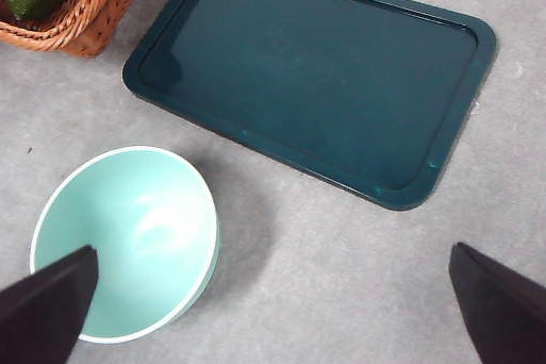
(1) Which way is the dark green tray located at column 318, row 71, left or right of the gripper jaws? Reply in plain English.
Solution: To bring the tool in line with the dark green tray, nudge it right.
(2) Give the distance from the end effector fingertips to the pale green bowl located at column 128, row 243. Reply in plain English.
Solution: The separation between the fingertips and the pale green bowl measures 0.248 metres.
(3) In which lateral direction, left or right, does the wicker basket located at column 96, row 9 sit relative to the gripper? Reply in plain English.
Solution: To grasp the wicker basket, the jaws have to slide left.
